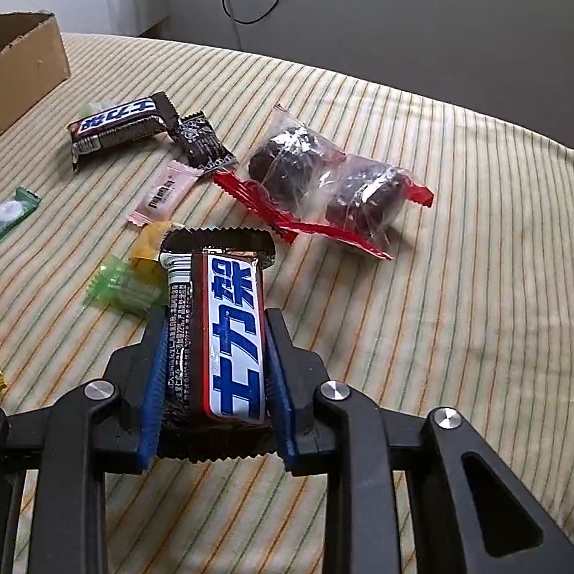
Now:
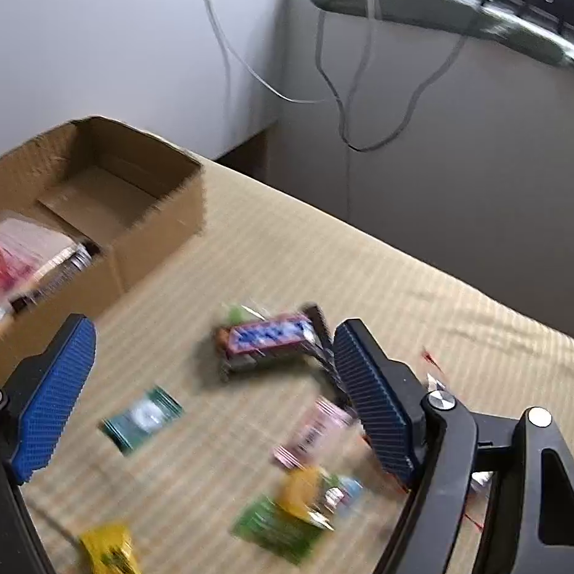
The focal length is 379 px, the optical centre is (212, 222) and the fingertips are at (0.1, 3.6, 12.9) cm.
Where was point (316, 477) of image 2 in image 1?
[169, 230]
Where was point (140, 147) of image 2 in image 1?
[9, 25]
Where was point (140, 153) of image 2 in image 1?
[9, 32]
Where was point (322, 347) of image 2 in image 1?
[167, 118]
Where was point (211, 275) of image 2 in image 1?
[74, 101]
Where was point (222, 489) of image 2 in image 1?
[76, 260]
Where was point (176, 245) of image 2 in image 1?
[45, 91]
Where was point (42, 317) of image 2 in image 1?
out of view
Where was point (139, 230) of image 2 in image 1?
out of view
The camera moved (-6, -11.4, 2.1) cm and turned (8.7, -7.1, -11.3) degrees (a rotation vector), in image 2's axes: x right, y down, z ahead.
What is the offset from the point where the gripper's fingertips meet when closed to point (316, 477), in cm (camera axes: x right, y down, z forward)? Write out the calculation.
Same point in image 1: (169, 230)
Lens distortion: too large to triangulate
Estimated depth: about 17.1 cm
Right of the camera: about 5.8 cm
Down from the camera: about 14.3 cm
From the fingertips = (right, down, depth) - fingertips = (5.8, 14.3, 17.1) - (0.1, 3.6, 12.9) = (5.7, 10.7, 4.2) cm
Between the fingers? no
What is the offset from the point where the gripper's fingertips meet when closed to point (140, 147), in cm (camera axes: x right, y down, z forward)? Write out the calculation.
Same point in image 1: (9, 25)
Lens distortion: too large to triangulate
Estimated depth: about 33.7 cm
Right of the camera: about -6.6 cm
Down from the camera: about -6.9 cm
From the fingertips = (right, down, depth) - fingertips = (-6.6, -6.9, 33.7) - (0.1, 3.6, 12.9) = (-6.7, -10.5, 20.8) cm
Between the fingers? no
